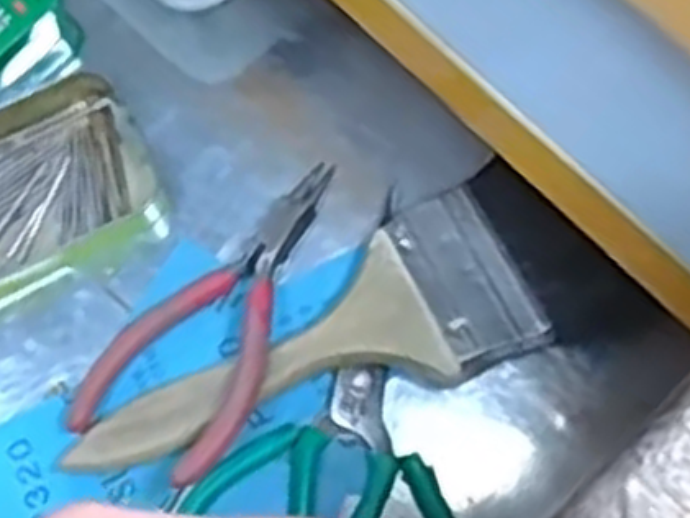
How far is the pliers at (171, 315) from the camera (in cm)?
40.6
